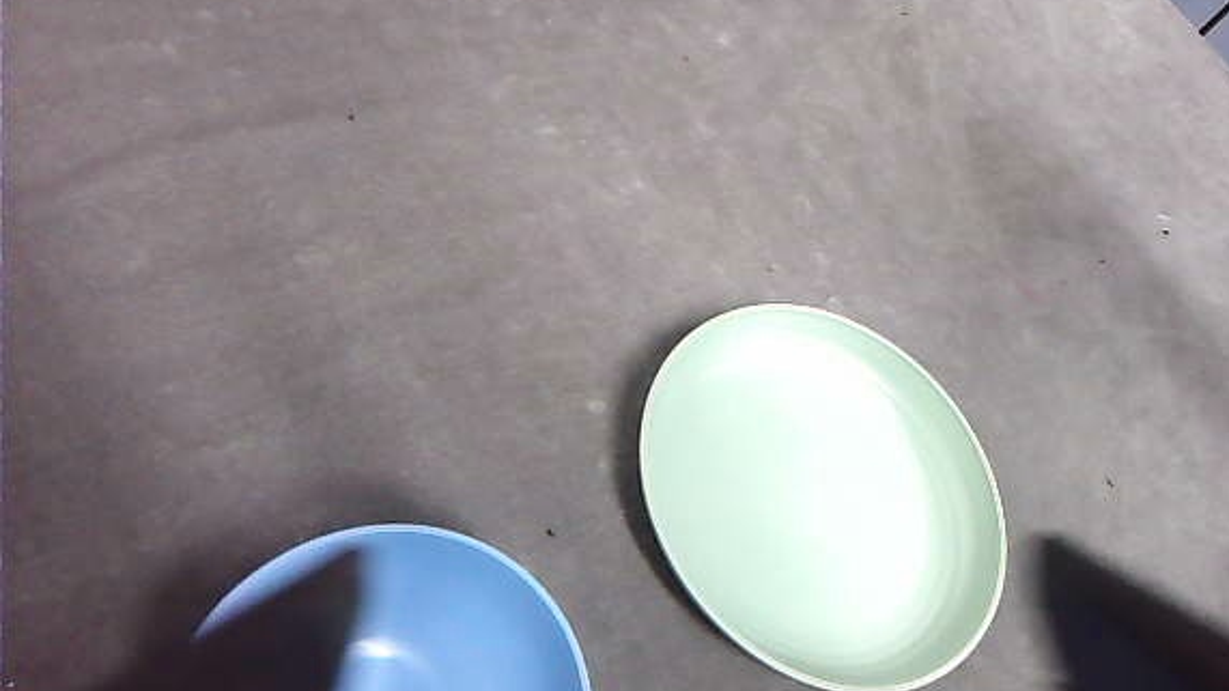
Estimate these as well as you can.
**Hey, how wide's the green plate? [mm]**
That'd be about 198 mm.

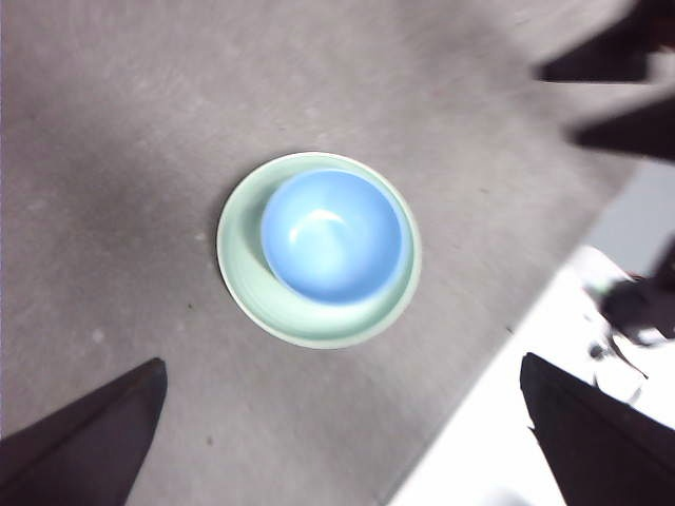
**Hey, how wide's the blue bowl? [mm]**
That'd be about 133 mm.

